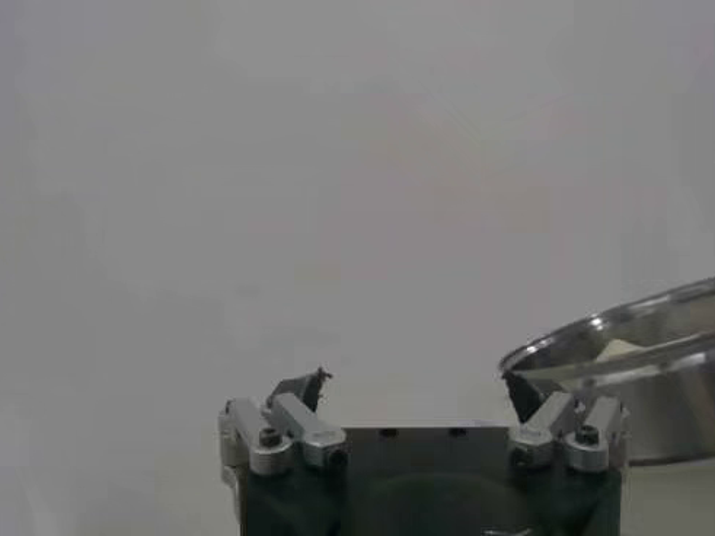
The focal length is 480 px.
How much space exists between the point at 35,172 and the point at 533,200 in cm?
73.7

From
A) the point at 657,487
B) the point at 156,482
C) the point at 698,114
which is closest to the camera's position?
the point at 657,487

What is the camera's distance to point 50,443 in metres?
0.68

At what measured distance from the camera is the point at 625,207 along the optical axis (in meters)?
0.75

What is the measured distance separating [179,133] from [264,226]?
184 mm

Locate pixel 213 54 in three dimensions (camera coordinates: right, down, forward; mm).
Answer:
(-214, -319, 730)

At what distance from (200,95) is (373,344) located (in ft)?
1.47

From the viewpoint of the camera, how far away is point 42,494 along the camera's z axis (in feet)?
2.22

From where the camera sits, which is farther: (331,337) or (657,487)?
(331,337)

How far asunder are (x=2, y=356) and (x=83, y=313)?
11.9cm

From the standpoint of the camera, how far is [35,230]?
2.293ft

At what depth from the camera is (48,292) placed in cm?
69.5

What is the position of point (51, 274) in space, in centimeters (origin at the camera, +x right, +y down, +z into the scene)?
(-42.7, 0.9, 69.6)

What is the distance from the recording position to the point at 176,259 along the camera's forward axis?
707 mm

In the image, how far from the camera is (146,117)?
0.72 m

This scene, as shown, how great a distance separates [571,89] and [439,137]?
0.25 metres

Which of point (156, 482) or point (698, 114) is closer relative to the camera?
point (156, 482)

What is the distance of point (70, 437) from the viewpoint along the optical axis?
68.2cm

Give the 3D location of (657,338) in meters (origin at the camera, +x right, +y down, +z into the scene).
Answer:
(0.321, 0.075, 0.488)

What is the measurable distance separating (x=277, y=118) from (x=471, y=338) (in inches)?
17.43

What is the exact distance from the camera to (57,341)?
69.1 centimetres

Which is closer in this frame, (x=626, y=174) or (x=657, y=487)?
(x=657, y=487)

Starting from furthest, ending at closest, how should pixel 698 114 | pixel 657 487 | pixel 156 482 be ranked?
pixel 698 114
pixel 156 482
pixel 657 487
